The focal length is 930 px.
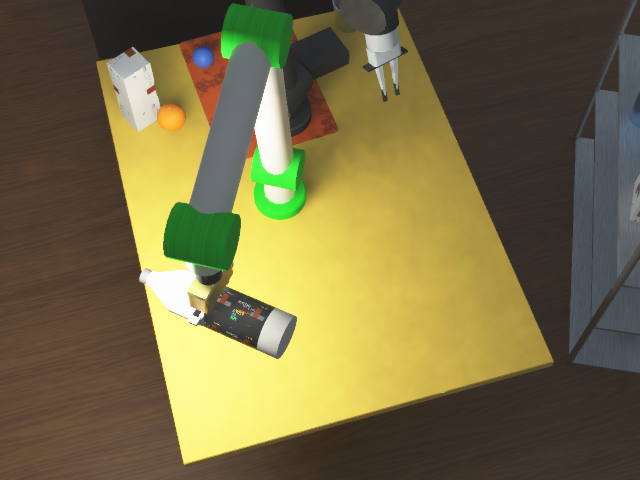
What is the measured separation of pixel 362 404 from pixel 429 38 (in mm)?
1732

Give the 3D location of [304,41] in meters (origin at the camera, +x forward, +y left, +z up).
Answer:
(2.453, 0.041, 0.526)

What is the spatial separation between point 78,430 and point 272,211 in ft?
3.025

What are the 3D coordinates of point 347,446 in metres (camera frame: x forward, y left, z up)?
(2.596, -0.077, -0.579)

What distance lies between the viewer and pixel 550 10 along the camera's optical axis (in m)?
3.402

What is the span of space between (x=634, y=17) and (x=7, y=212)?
2311mm

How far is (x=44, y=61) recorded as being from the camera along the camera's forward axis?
3.268m

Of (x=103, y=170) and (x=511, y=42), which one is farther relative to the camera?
(x=511, y=42)

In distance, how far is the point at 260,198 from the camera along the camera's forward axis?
2.231m

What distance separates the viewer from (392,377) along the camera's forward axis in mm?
2046

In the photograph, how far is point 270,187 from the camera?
85.48 inches

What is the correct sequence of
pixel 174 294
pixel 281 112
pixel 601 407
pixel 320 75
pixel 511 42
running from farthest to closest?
pixel 511 42
pixel 601 407
pixel 320 75
pixel 281 112
pixel 174 294

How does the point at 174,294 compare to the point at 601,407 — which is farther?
the point at 601,407

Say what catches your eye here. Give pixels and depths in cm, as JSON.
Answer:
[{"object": "box", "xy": [134, 88], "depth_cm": 223.4}]

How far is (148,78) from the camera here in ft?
7.366

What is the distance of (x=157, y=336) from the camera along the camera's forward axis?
209.0 centimetres

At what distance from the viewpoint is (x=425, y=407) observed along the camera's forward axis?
2.653m

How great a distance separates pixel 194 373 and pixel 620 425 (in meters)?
1.295
